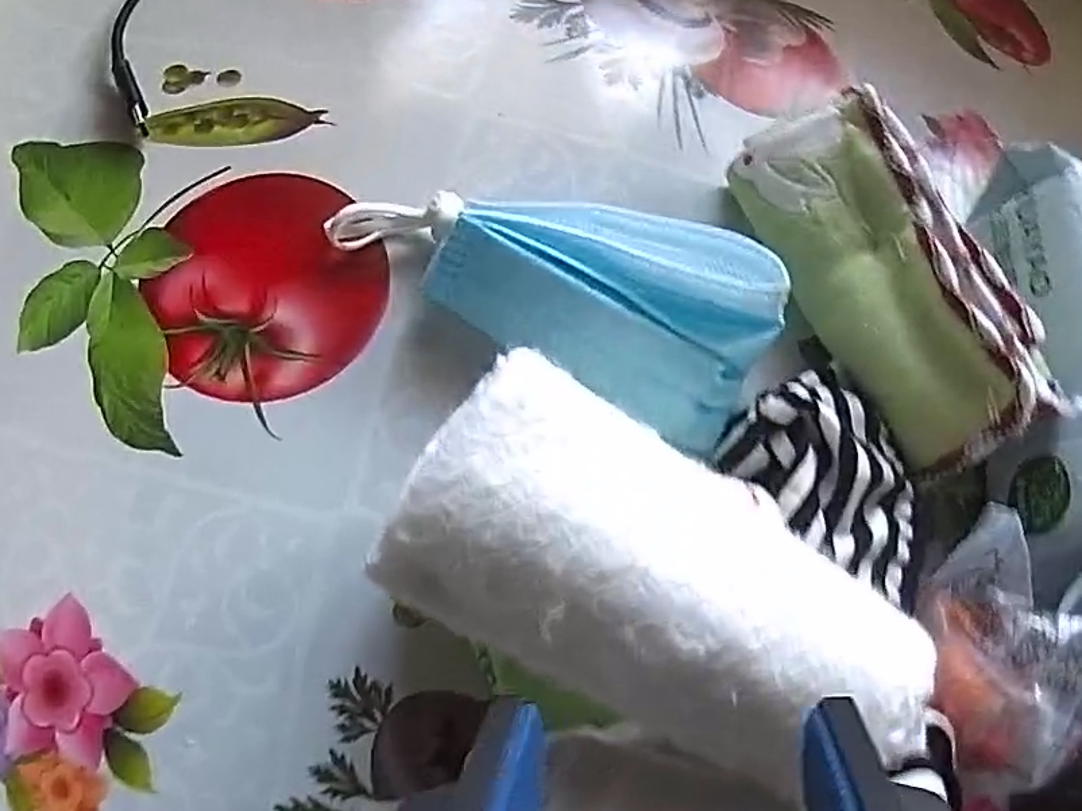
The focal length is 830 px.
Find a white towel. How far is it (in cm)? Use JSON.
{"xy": [553, 533], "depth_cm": 13.5}
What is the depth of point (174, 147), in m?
0.189
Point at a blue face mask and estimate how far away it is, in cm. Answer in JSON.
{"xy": [652, 308], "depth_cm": 19.5}
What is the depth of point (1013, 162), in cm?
24.8
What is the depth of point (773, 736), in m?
0.144
